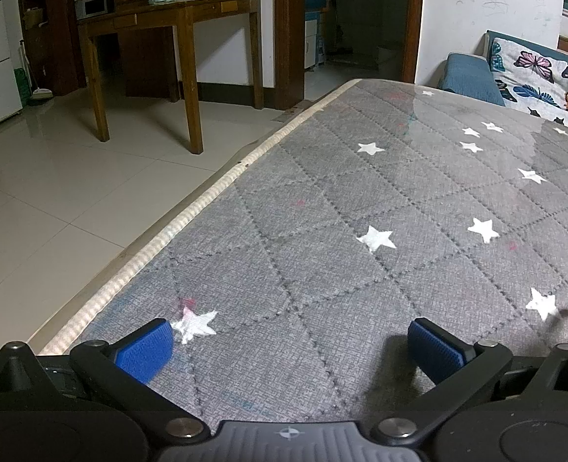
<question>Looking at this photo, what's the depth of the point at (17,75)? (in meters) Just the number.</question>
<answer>2.475</answer>
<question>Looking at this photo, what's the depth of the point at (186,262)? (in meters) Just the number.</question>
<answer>0.189</answer>
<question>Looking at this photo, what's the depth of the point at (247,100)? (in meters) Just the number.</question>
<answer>2.276</answer>
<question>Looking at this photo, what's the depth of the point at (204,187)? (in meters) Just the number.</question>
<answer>0.248</answer>
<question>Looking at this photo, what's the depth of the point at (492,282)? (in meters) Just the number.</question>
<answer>0.174</answer>
